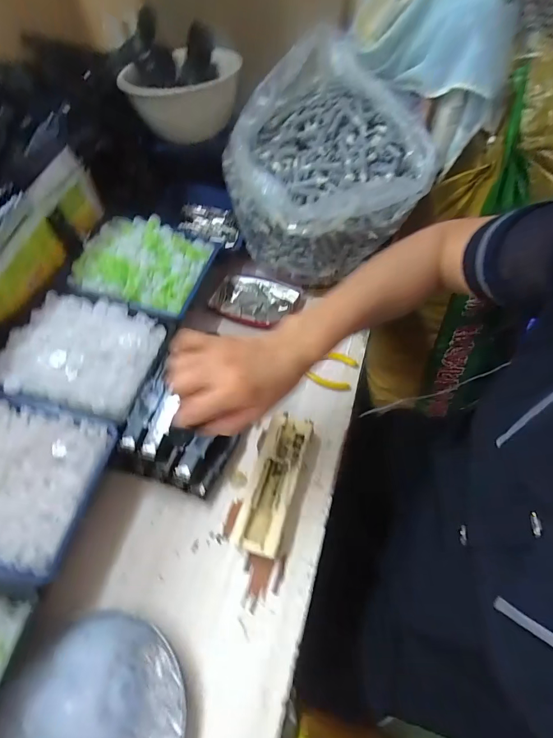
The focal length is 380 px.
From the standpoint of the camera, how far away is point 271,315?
1.735ft

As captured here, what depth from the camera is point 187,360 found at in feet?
1.01

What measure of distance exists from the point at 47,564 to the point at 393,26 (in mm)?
683

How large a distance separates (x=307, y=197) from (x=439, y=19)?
0.727ft

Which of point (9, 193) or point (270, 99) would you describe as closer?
point (9, 193)

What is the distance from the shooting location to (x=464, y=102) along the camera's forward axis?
0.44m

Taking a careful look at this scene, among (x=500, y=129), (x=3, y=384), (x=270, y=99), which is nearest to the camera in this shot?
(x=3, y=384)

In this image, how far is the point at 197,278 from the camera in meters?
0.51

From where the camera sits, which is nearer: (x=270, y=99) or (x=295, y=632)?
(x=295, y=632)

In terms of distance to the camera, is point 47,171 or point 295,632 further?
point 47,171

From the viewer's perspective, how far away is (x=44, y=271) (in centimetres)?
46.9

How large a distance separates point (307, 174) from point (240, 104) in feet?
0.45

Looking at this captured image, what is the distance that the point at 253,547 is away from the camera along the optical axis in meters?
0.35

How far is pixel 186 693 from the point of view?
1.031 ft

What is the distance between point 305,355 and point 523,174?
1.265ft

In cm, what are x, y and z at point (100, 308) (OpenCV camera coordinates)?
(-20.7, -7.1, 44.6)

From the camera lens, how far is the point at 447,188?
0.51m

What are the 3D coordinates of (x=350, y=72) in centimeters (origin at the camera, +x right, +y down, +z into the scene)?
(9.6, -38.2, 48.9)

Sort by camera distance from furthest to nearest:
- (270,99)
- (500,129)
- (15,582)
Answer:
(270,99) > (500,129) > (15,582)

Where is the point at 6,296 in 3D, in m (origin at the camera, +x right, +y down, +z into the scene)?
(-0.299, -0.081, 0.419)

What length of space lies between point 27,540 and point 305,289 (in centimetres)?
42.7

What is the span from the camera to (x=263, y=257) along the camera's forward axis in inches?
21.00

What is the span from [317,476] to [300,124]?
1.499 feet
